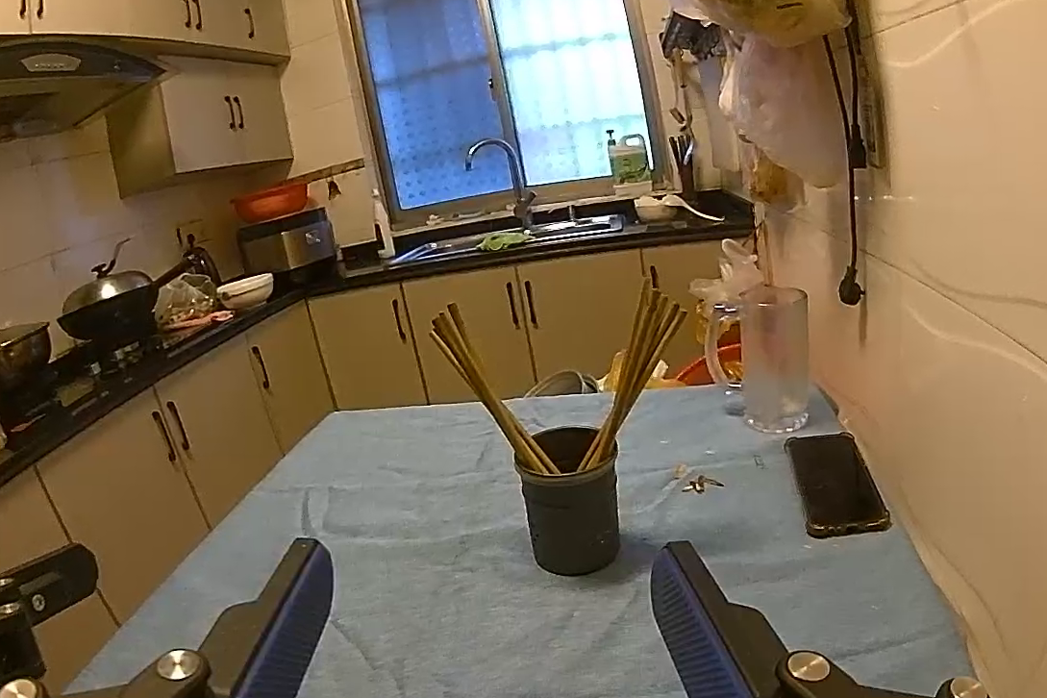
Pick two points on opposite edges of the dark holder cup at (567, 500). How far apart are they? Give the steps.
Real size ≈ 12.2 cm
Edges: (566, 427), (569, 575)
Apparent size = √((569 - 566)² + (575 - 427)²) = 148 px
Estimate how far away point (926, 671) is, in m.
0.27
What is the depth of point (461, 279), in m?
1.73
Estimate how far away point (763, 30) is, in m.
0.58
